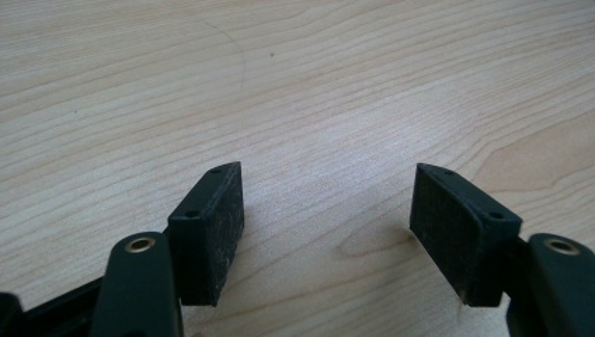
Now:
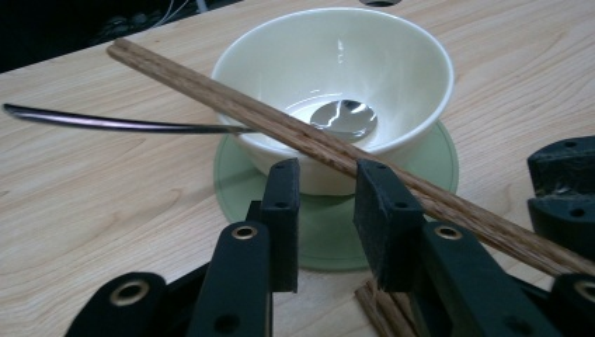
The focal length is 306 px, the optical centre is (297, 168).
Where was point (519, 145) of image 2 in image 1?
out of view
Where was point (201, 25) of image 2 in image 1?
out of view
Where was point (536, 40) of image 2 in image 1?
out of view
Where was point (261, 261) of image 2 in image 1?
on the gripper
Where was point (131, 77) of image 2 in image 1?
out of view
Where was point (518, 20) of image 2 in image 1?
out of view
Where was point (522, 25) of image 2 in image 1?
out of view
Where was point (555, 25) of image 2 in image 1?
out of view
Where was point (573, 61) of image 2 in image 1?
out of view
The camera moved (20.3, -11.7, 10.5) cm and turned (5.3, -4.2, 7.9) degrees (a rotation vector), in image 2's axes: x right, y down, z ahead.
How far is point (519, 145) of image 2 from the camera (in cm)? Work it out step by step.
Same point in image 1: out of view, so can't triangulate
Depth by eye ≈ 25.2 cm
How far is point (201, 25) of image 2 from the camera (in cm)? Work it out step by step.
Same point in image 1: out of view, so can't triangulate
Depth by eye ≈ 42.5 cm
